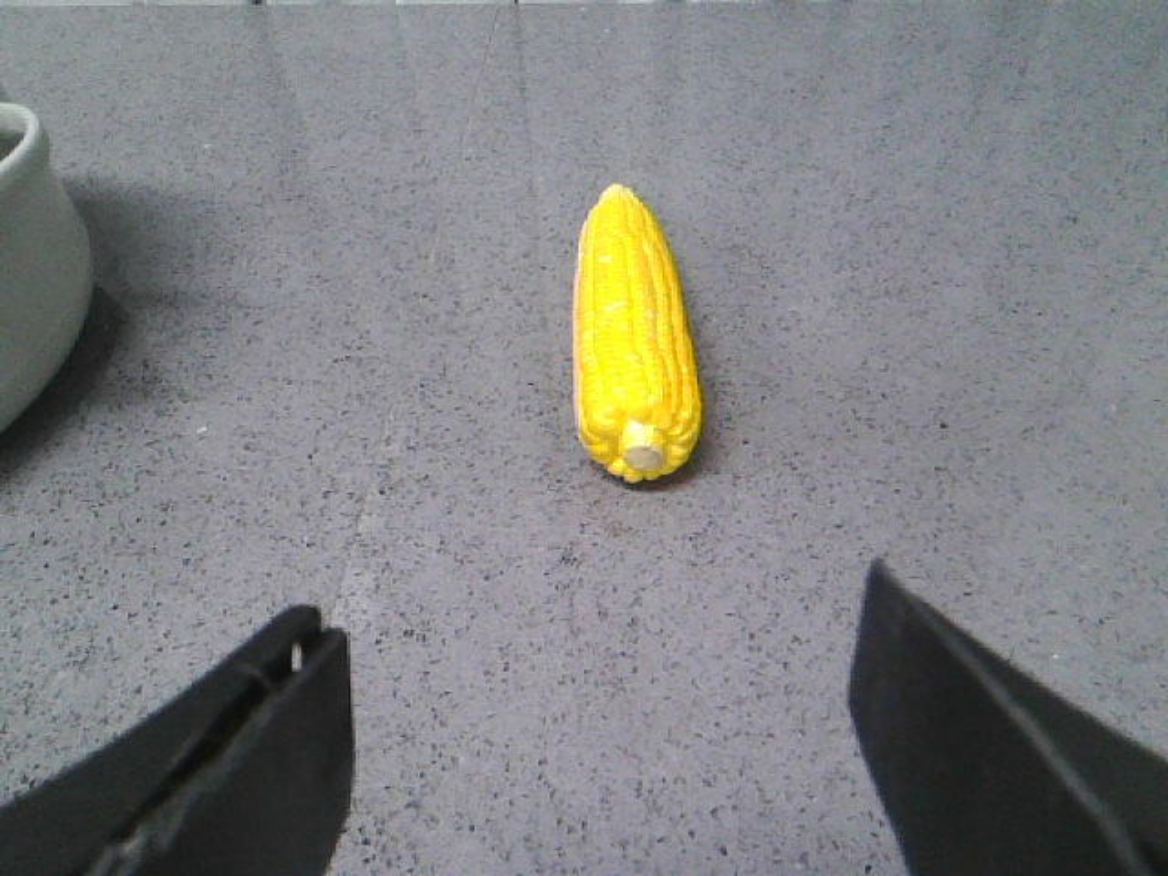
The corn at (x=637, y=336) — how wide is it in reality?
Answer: About 4.7 cm.
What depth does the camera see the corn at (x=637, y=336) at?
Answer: About 35.5 cm.
